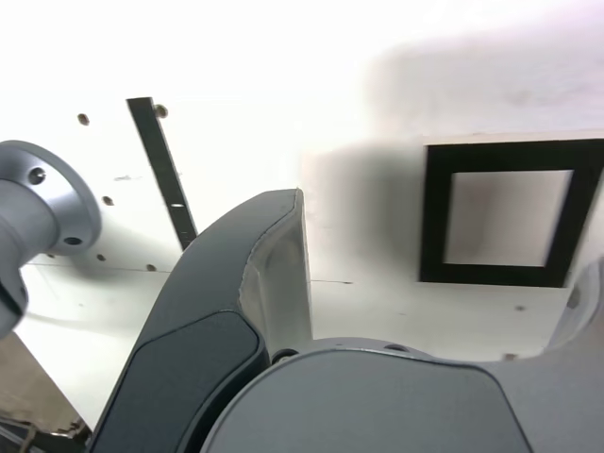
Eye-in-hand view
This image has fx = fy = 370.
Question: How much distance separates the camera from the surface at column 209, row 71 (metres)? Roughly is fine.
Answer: The camera is 0.22 m from the surface at column 209, row 71.

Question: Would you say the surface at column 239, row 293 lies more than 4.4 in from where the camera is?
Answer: No

